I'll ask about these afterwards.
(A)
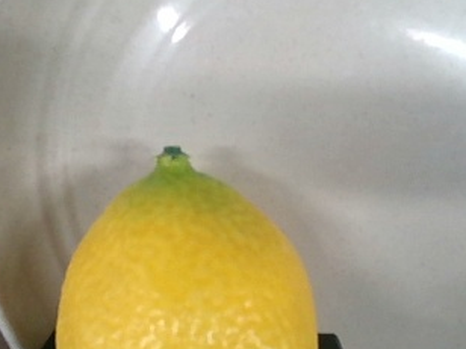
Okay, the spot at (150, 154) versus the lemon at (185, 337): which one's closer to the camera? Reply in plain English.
Closer: the lemon at (185, 337)

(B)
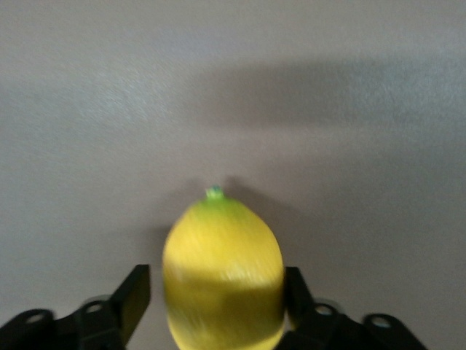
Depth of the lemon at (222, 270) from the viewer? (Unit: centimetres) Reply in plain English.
It's about 12.5cm away.

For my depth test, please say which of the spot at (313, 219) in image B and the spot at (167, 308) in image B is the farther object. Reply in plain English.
The spot at (313, 219) in image B is further.

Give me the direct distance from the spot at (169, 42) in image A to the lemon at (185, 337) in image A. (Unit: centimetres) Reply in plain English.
It's about 7.7cm.

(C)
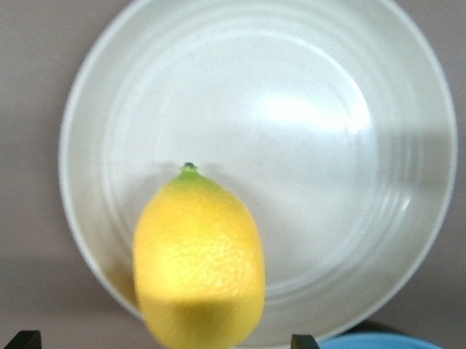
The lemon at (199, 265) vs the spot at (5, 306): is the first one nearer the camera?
yes

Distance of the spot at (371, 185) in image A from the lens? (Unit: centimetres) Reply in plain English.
About 16.6cm.

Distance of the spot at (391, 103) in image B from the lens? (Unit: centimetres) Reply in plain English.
It's roughly 15.0cm from the lens.

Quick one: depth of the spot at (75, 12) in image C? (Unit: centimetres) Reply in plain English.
It's 20.8cm away.

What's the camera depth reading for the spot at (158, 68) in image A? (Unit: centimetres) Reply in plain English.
15.5cm.

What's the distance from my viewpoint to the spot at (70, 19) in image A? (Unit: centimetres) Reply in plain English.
It's roughly 14.5cm from the lens.

